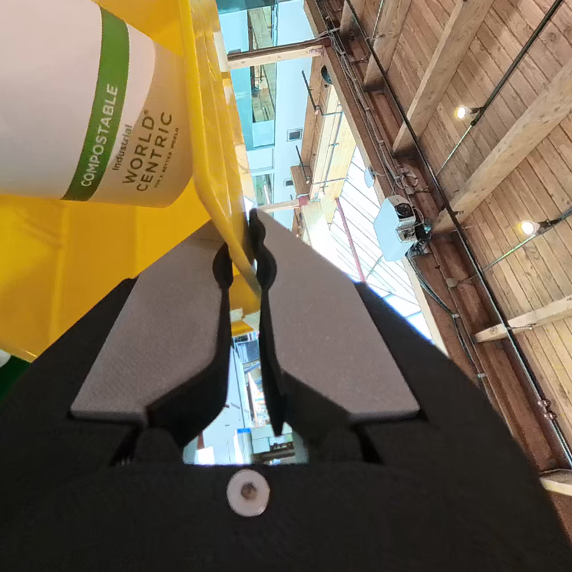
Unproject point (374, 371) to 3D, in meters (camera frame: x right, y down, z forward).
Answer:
(0.016, 0.016, 0.076)

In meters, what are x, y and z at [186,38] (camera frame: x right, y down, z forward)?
(-0.032, -0.080, 0.103)

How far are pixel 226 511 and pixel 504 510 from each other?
39mm

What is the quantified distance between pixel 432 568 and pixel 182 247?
85 millimetres

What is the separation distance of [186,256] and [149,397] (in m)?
0.05

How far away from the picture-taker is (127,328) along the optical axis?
3.07 inches

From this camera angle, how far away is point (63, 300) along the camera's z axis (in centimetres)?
15.0

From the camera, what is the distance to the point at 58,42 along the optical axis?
79 mm

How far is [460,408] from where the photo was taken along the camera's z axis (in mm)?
72

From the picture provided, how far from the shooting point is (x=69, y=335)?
75 mm

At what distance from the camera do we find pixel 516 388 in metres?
4.00

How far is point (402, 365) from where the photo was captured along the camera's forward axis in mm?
78

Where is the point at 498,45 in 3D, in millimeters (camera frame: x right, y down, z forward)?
(1804, -2104, 3122)

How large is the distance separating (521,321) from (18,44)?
380.9cm

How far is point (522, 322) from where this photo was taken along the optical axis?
3.30 m

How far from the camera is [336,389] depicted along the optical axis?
7.2 centimetres
